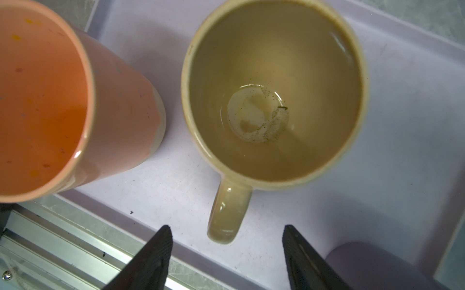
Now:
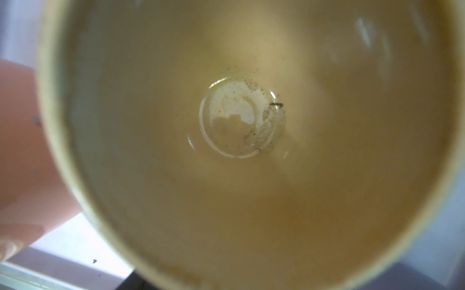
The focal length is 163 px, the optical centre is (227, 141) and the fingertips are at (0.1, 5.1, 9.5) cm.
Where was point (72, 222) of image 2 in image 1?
[119, 178]
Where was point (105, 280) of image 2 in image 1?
[139, 227]
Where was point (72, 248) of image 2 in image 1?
[116, 200]
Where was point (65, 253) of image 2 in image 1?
[110, 203]
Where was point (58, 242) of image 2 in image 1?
[106, 193]
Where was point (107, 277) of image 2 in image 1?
[139, 226]
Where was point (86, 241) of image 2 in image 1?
[127, 196]
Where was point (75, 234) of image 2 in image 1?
[119, 189]
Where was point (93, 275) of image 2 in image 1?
[130, 223]
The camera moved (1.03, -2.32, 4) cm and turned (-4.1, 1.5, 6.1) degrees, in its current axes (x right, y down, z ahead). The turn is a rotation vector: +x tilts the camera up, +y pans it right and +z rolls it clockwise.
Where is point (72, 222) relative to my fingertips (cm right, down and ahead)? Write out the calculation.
In image 1: (119, 178)
Lens distortion: small
Without the rotation = (119, 178) rotated by (4.1, -1.5, -6.1) degrees = (119, 178)
Parallax in x = 119 - 72 = 47 px
Pixels from centre = 119 - 227 = -108 px
Depth = (focal length · move right - pixels from centre · move ahead) / parallax = (163 · 1.03 - (-108) · 4) / 47 = (167.89 - (-432)) / 47 = 599.89 / 47 = 12.8 cm
Right of the camera ≈ -12.2 cm
Down from the camera ≈ 5.9 cm
From the fingertips = (right, down, depth) - fingertips = (-12.2, 5.9, 12.8) - (0.1, 5.1, 9.5) = (-12.3, 0.8, 3.3) cm
Between the fingers? no
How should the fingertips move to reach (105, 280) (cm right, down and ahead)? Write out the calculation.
In image 1: (139, 227)
Lens distortion: small
Without the rotation = (139, 227) rotated by (4.1, -1.5, -6.1) degrees = (146, 222)
Parallax in y = 222 - 280 = -58 px
Pixels from centre = 222 - 141 = 81 px
Depth = (focal length · move down - pixels from centre · move ahead) / parallax = (163 · (-2.32) - 81 · 4) / (-58) = (-378.16 - 324) / (-58) = -702.16 / (-58) = 12.1 cm
Right of the camera ≈ -9.0 cm
Down from the camera ≈ 9.6 cm
From the fingertips = (right, down, depth) - fingertips = (-9.0, 9.6, 12.1) - (0.1, 5.1, 9.5) = (-9.1, 4.5, 2.6) cm
Between the fingers? no
